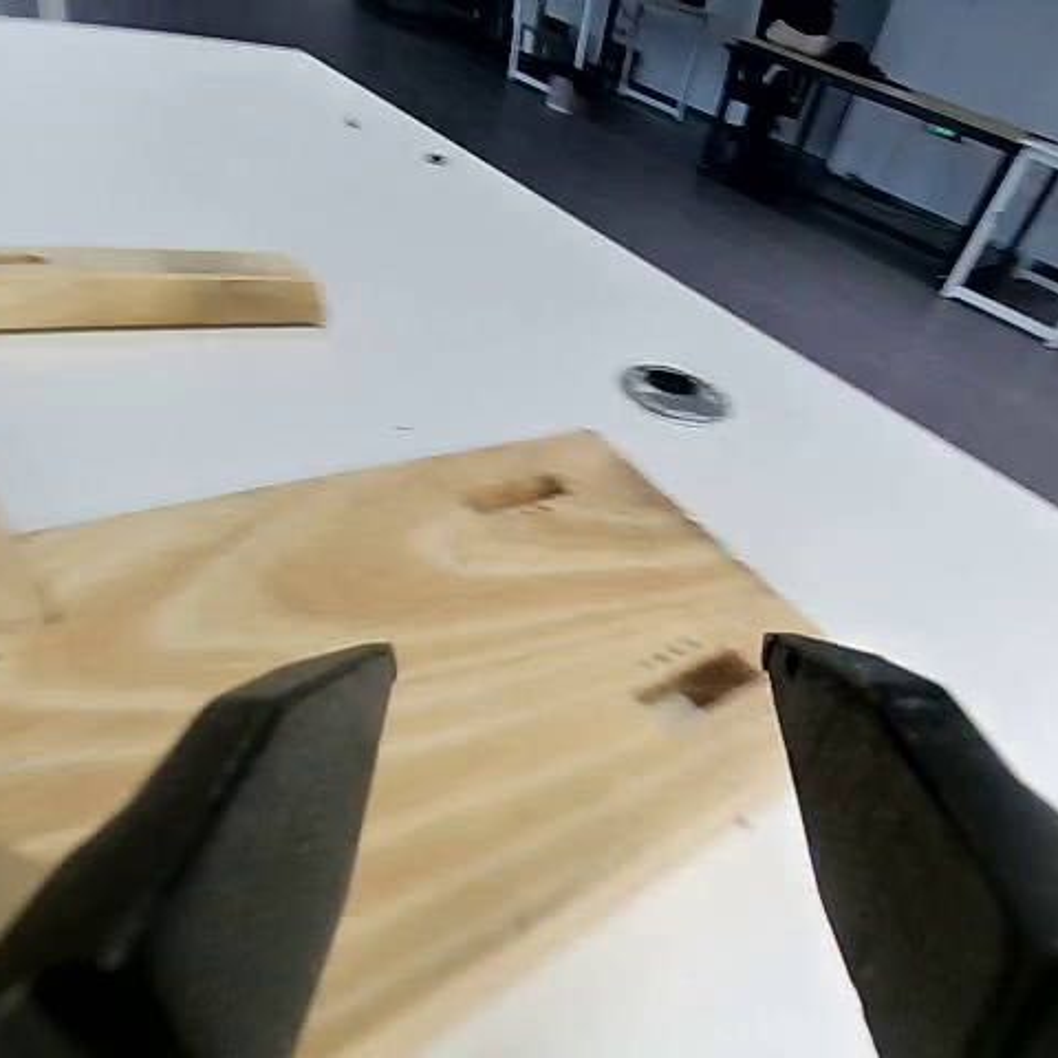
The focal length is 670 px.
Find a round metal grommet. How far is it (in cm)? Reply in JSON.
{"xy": [675, 395], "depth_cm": 34.3}
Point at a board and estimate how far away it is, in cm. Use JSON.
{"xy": [580, 728], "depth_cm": 17.4}
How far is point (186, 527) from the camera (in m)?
0.19
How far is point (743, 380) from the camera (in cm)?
37.6
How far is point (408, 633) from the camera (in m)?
0.18
